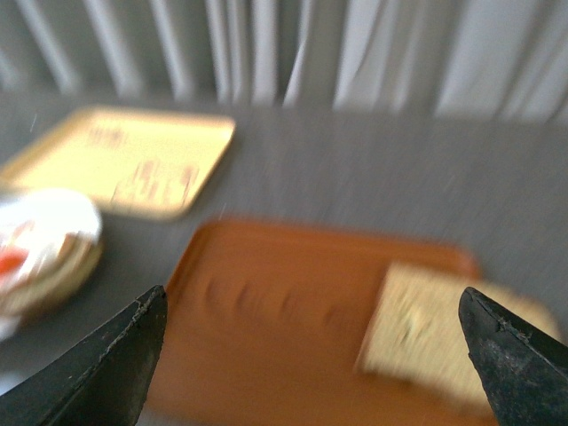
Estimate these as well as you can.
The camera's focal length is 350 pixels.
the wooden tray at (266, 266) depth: 375 millimeters
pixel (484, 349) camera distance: 88 millimeters
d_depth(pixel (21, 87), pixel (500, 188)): 282 millimeters
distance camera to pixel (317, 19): 571 millimeters
